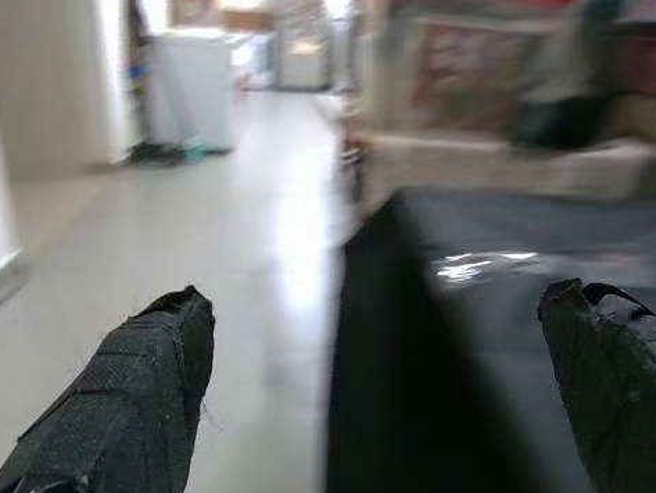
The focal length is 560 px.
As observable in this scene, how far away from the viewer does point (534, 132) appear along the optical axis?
969 mm

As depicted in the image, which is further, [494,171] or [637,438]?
[494,171]

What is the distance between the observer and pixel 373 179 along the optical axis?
3.170 feet

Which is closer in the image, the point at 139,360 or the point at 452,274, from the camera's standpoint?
the point at 139,360

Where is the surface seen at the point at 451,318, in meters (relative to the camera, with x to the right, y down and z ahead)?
(0.091, 0.053, 0.410)

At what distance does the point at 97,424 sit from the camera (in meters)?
0.07

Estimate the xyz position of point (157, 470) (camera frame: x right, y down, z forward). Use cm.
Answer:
(-2.3, 3.0, 7.4)

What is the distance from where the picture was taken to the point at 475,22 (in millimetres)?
919

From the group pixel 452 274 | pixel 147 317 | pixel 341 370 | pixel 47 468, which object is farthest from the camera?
pixel 341 370

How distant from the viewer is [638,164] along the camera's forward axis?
3.206ft

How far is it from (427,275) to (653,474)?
16.40 inches

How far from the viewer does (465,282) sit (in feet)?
1.44

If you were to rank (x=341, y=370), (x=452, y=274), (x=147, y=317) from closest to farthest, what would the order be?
(x=147, y=317)
(x=452, y=274)
(x=341, y=370)

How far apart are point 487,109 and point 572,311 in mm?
940

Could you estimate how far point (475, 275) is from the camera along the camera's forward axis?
450 millimetres

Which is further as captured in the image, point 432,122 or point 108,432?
point 432,122

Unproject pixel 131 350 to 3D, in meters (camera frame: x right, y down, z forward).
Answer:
(-0.028, 0.015, 0.079)

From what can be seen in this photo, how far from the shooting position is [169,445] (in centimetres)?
7.9

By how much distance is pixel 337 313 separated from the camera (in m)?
0.80

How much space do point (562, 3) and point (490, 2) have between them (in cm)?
12.0

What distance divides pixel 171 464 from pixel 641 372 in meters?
0.07

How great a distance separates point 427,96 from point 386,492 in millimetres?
647

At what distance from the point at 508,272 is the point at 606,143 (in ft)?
2.27
